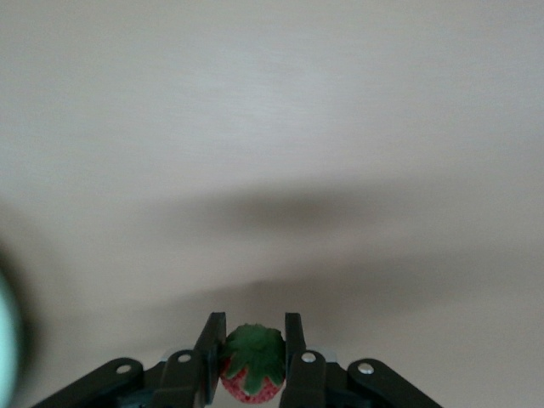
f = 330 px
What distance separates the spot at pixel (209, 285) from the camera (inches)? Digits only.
8.8
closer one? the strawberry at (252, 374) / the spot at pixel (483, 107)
strawberry at (252, 374)
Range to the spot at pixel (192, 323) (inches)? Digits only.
8.9
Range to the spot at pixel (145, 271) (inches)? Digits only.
8.7
